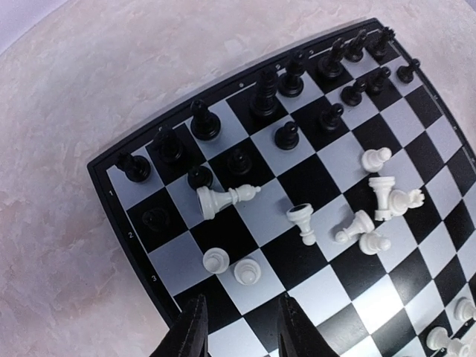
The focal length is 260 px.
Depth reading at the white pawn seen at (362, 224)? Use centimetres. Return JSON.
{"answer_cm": 14.4}
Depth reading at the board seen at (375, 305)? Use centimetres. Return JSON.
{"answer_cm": 14.6}
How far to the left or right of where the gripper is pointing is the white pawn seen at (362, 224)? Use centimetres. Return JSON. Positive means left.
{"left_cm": -7.3}
